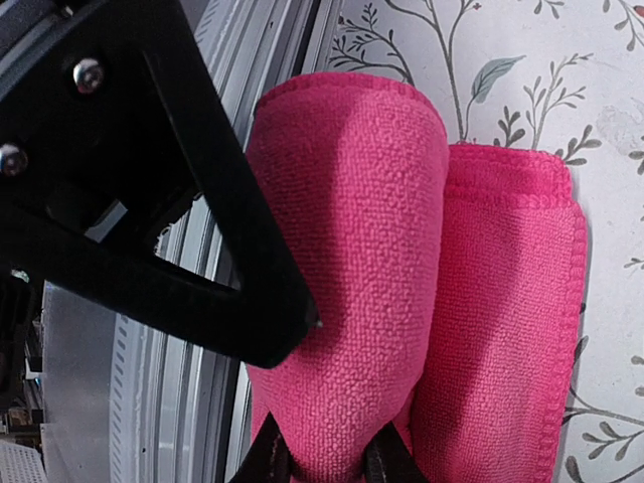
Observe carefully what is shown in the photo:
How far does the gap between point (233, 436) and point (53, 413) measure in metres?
0.462

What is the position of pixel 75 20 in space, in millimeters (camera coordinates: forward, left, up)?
(42, 45, 40)

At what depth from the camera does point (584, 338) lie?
79 mm

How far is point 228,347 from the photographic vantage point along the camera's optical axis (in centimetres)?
5.8

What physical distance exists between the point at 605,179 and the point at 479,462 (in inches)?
3.74

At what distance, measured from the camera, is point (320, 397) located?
0.066m

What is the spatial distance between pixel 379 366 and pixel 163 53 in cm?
7.3

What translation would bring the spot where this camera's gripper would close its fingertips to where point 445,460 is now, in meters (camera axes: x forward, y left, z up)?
(-0.008, -0.036, -0.015)

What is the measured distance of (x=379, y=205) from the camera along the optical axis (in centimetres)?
6.7

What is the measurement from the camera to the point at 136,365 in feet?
0.695

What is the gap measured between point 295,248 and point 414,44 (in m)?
0.117

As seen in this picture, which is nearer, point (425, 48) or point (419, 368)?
point (419, 368)

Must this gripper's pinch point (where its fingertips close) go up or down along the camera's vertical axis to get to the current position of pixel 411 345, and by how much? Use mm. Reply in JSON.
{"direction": "up", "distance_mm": 30}

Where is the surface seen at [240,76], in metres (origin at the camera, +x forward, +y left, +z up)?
(0.203, 0.054, 0.106)

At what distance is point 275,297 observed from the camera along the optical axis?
60 millimetres

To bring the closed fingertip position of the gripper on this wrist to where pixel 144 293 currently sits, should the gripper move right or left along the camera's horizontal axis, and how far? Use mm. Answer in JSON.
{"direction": "left", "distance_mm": 32}

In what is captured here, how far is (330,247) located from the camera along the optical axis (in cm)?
6.8

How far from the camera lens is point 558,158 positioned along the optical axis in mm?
89

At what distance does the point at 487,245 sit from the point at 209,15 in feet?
1.013

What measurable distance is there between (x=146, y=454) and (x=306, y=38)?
29.9cm

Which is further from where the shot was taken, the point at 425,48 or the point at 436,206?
the point at 425,48

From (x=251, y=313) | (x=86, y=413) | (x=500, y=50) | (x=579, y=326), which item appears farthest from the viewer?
(x=86, y=413)

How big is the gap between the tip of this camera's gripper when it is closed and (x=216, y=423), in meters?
0.120

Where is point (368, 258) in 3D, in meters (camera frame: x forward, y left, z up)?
(0.066, -0.009, -0.004)

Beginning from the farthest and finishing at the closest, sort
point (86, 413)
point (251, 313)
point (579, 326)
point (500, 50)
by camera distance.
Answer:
point (86, 413) → point (500, 50) → point (579, 326) → point (251, 313)

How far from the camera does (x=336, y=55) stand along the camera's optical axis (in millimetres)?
157

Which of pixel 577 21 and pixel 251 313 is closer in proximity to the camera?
pixel 251 313
